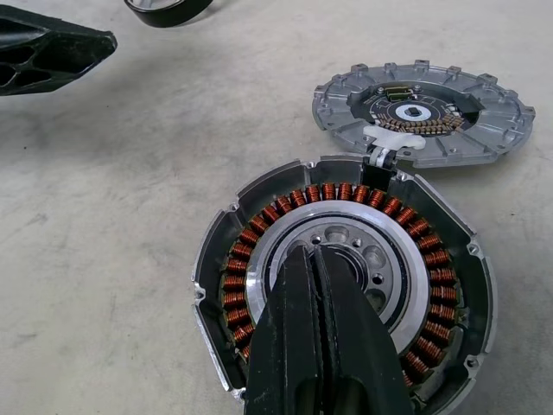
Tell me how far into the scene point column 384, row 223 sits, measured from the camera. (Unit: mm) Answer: 115 mm from the camera.
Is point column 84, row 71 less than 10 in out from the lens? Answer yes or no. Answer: yes
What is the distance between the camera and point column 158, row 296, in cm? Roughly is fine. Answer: 14 cm from the camera.
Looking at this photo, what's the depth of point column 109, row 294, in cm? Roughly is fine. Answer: It's roughly 14 cm from the lens.
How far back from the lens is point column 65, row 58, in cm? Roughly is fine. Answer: 13 cm or so.
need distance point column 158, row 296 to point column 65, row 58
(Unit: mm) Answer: They're about 98 mm apart.
